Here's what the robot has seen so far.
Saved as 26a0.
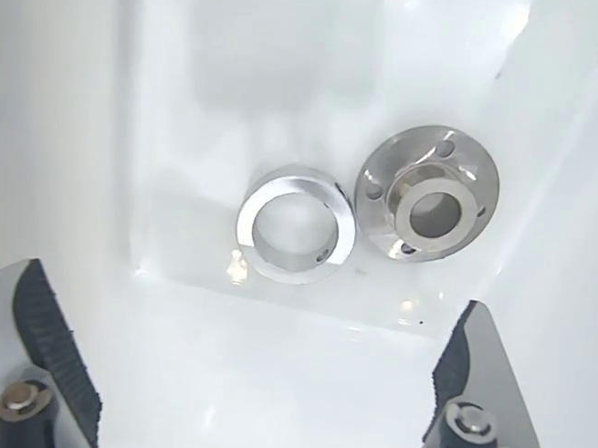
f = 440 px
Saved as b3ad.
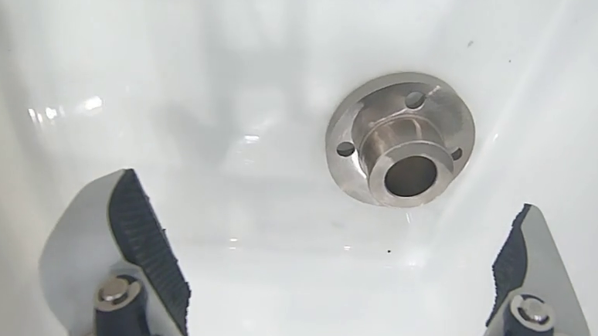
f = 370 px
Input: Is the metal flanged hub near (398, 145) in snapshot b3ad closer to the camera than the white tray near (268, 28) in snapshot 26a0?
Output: Yes.
